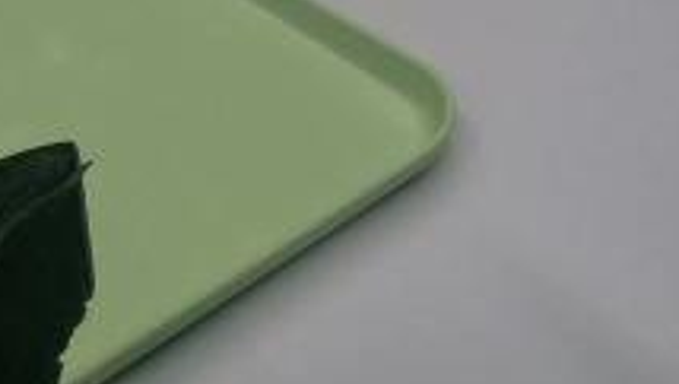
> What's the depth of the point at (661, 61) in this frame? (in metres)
The point at (661, 61) has a depth from the camera of 0.27 m.
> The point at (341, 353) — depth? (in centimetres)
The z-distance from the camera to the point at (341, 353) is 18 cm.
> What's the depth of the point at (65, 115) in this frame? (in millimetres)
The distance between the lens and the point at (65, 115) is 240 mm.
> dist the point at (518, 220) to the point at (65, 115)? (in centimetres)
The 3D distance between the point at (518, 220) and the point at (65, 115) comes to 16 cm.
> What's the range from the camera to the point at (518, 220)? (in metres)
The range from the camera to the point at (518, 220) is 0.21 m.
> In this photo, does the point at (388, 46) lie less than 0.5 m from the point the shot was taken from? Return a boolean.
true
